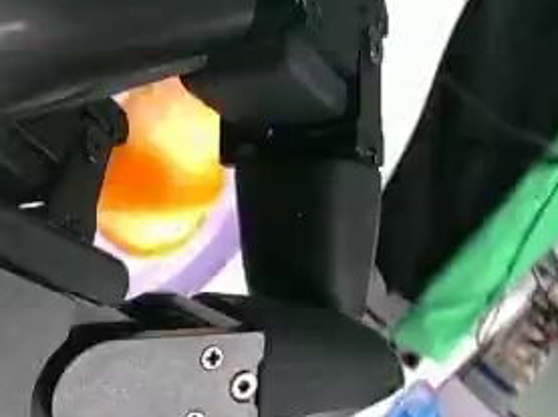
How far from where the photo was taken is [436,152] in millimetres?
883

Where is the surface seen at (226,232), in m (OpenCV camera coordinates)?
(-0.030, 0.014, 0.456)

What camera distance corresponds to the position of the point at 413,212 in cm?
92.5

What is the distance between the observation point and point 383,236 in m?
0.960

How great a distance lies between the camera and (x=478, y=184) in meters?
0.871

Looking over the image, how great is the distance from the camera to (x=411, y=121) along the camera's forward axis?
0.662 m

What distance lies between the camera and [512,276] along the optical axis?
3.102 ft

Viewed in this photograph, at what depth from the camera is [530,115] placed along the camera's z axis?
0.823 m

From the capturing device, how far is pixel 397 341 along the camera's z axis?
38.16 inches

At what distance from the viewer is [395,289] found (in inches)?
38.44

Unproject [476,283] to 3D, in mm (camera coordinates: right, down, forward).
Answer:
(226, 86, 910)
